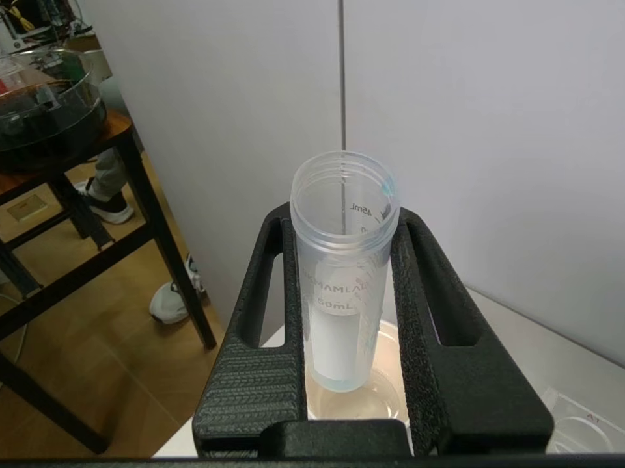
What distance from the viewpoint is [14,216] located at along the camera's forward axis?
1792 mm

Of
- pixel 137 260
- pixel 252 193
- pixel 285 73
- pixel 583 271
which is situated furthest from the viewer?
pixel 137 260

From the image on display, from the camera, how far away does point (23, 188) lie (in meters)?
0.60

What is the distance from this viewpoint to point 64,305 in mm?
1438

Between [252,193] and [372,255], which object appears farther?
[252,193]

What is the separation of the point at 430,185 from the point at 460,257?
78 mm

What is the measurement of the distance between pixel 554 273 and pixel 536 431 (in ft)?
1.02

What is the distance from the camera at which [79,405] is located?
1177 mm

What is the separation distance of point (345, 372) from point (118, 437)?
1.18 m

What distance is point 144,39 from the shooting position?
511 mm

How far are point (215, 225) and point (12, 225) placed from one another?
1.48 m

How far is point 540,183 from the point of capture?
0.29 metres

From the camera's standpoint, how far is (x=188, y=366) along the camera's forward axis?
4.030ft

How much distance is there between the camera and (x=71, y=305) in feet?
4.71

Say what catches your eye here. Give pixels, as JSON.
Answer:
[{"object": "empty clear tube", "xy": [342, 273]}]

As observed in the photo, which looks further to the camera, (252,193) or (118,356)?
(118,356)

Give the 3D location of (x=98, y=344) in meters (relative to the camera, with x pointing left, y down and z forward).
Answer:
(0.672, 0.347, 1.313)

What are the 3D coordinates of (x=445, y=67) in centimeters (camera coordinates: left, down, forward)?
(-9.2, -11.5, 28.8)
